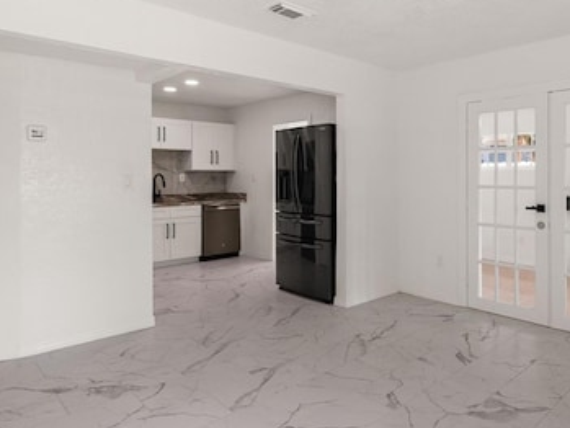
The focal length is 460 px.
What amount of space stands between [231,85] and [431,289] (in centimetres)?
346

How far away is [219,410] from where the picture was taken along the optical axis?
2.77 m

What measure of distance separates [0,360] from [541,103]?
4646 mm

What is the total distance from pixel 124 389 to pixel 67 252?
1394 mm

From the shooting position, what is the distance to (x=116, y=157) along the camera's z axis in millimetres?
4177

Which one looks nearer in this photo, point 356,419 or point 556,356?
point 356,419

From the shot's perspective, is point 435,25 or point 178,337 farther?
point 178,337

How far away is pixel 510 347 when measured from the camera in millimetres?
3368

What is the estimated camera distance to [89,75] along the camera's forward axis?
3.98 meters

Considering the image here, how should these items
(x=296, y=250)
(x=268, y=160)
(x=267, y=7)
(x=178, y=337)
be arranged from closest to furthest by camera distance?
(x=267, y=7)
(x=178, y=337)
(x=296, y=250)
(x=268, y=160)

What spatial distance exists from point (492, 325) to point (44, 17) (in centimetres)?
393

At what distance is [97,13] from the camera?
2951 mm

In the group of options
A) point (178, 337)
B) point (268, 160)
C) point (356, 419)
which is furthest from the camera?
point (268, 160)

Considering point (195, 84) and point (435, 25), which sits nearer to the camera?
point (435, 25)

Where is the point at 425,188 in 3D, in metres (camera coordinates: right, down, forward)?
(1.50, -0.27, 4.70)

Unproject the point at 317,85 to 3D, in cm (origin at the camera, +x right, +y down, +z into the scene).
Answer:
(31, -118, 416)

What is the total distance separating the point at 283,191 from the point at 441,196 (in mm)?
1786

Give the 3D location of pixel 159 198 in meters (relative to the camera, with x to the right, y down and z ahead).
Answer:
(-1.84, -0.26, 7.44)

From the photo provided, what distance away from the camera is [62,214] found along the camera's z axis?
400cm

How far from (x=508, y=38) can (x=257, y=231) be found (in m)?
4.97

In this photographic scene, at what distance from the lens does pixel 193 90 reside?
6328 mm

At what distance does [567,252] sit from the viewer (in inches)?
140

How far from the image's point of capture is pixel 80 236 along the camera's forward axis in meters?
4.09
